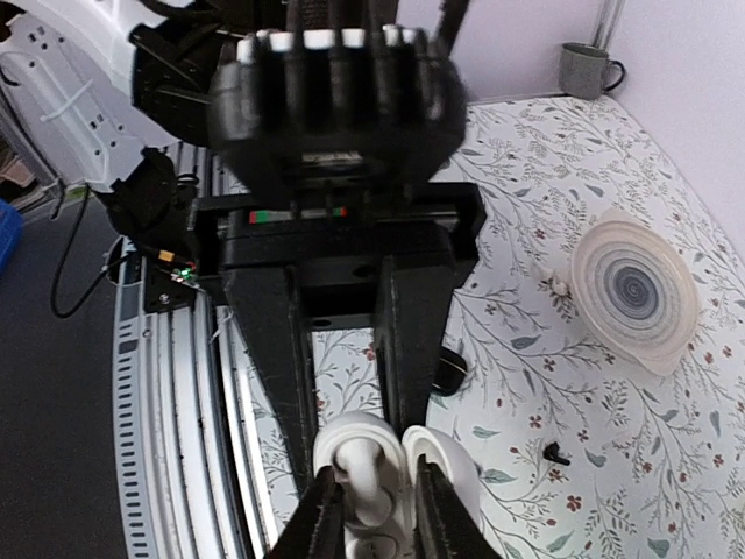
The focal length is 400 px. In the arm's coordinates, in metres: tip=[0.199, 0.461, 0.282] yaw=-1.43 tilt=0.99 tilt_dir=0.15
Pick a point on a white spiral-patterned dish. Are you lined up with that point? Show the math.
White spiral-patterned dish: at (634, 294)
Going straight down, the gripper lands at: (379, 480)
Offset right in the picture: about 0.300 m
Offset up in the picture: about 0.182 m
Picture right, in the arm's axes = (cos(yaw), sin(yaw)) = (cos(-1.43), sin(-1.43)) = (0.140, -0.990)
Picture up, in the arm's axes = (-sin(yaw), cos(yaw)) = (0.990, 0.140)
Move = offset right * picture right + offset up * picture up = 0.300 * (0.140, -0.990) + 0.182 * (0.990, 0.140) = (0.222, -0.272) m
Target = tip + move = (0.199, 0.461) + (0.222, -0.272) = (0.421, 0.189) m
Distance to move = sqrt(0.222^2 + (-0.272)^2) = 0.351 m
Lined up (within 0.02 m)? 0.351 >= 0.02, so no
